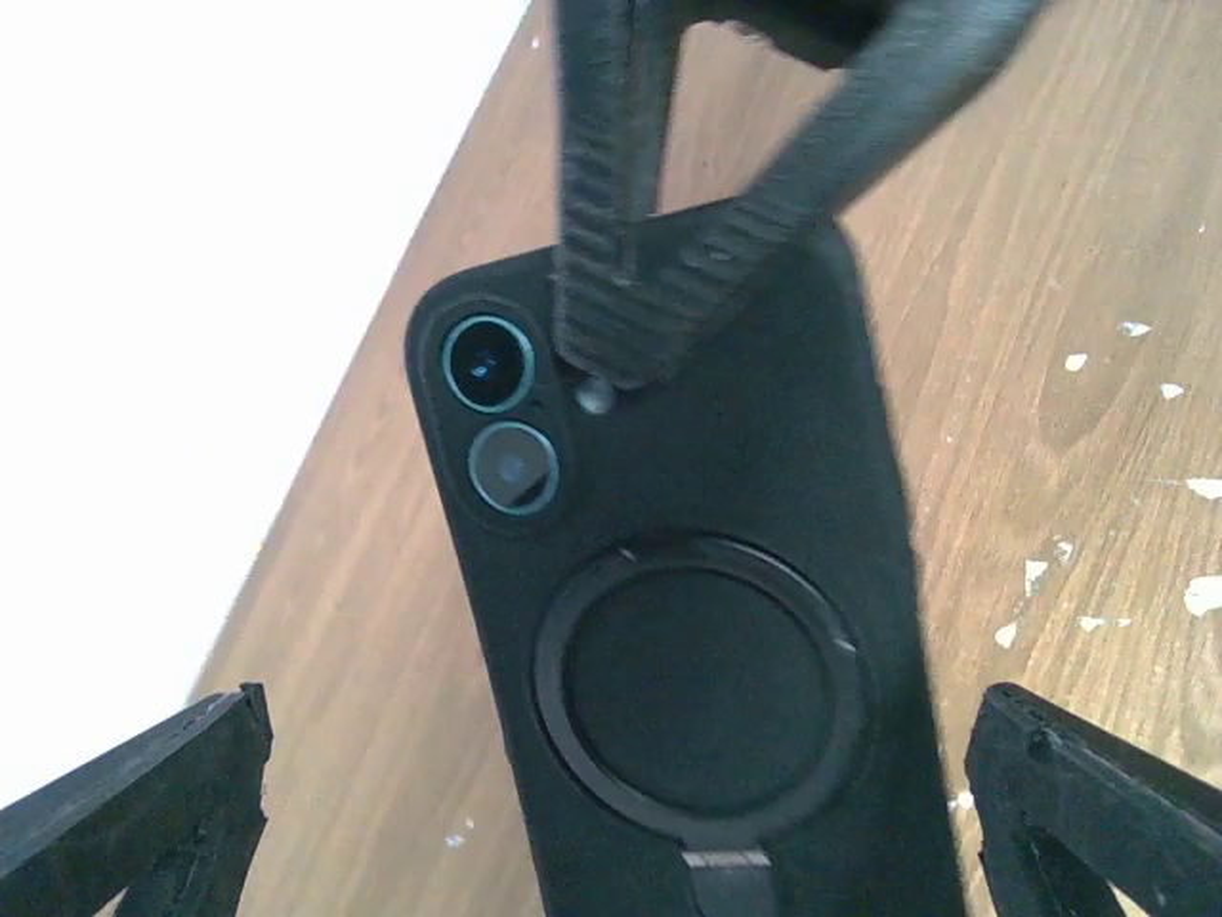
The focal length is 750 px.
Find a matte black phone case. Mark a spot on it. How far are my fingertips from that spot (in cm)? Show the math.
Where the fingertips would meet: at (614, 735), depth ~ 9.5 cm
Matte black phone case: at (757, 457), depth ~ 11.2 cm
Forward = object depth - fingertip depth = 11.2 - 9.5 = 1.7 cm
Right of the fingertips ~ 2.1 cm
Down from the fingertips ~ -3.6 cm
Total distance = sqrt(forward**2 + right**2 + down**2) = sqrt(1.7**2 + 2.1**2 + (-3.6)**2) = 4.5 cm
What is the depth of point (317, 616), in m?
0.462
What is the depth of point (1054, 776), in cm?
7.5
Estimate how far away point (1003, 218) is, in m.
0.307
